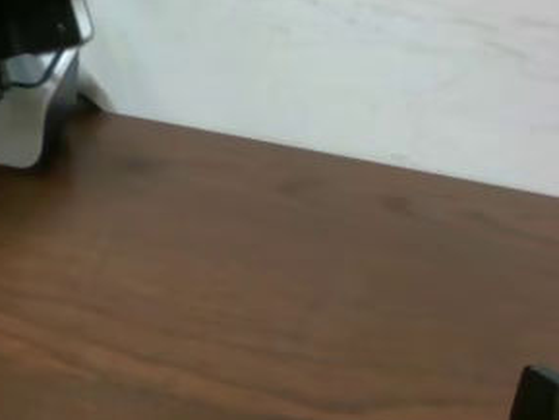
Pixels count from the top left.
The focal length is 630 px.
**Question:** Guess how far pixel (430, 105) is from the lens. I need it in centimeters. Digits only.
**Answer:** 59.7

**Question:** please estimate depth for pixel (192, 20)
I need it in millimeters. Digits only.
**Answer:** 571

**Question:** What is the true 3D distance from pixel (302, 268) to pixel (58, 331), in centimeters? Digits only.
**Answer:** 17.4

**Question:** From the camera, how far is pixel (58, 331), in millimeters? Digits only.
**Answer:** 336

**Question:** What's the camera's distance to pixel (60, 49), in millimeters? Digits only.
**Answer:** 365

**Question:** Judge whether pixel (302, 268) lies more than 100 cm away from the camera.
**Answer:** no

